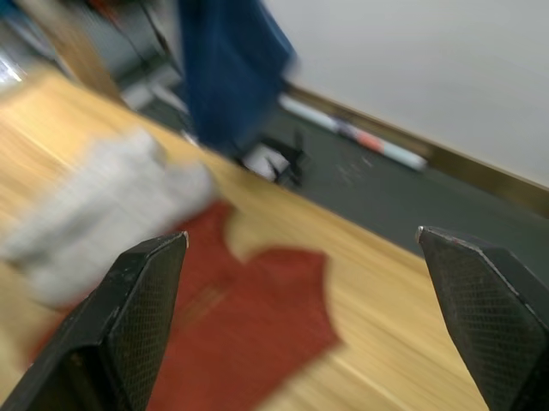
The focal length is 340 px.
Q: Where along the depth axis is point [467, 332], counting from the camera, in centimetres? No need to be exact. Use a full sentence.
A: Measured from the camera, point [467, 332] is 8 cm away.
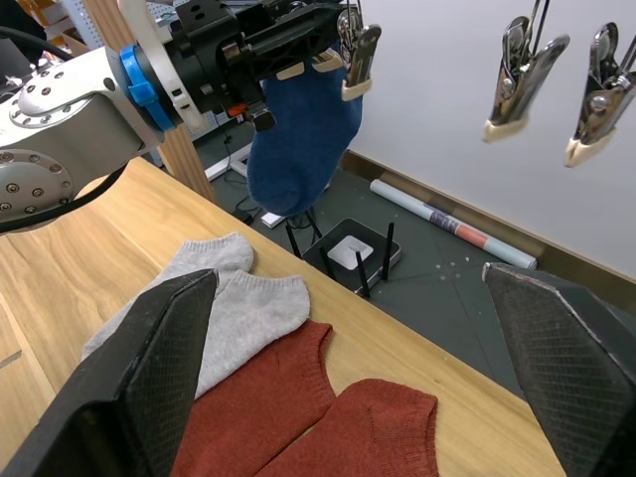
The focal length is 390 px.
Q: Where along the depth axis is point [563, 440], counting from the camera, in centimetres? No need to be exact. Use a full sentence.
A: Measured from the camera, point [563, 440] is 7 cm away.
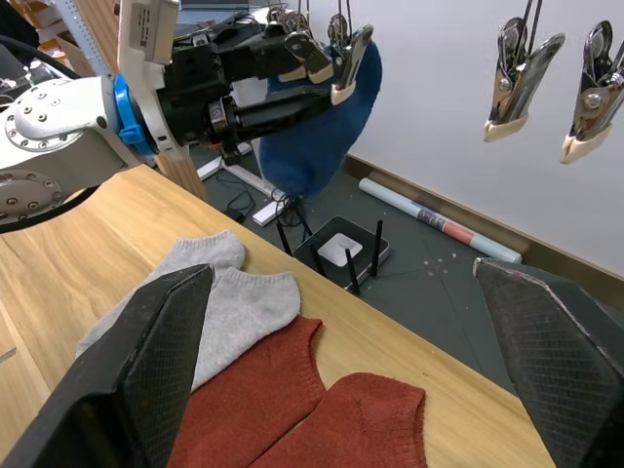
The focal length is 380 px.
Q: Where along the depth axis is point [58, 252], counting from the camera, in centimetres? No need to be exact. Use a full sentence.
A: Measured from the camera, point [58, 252] is 47 cm away.
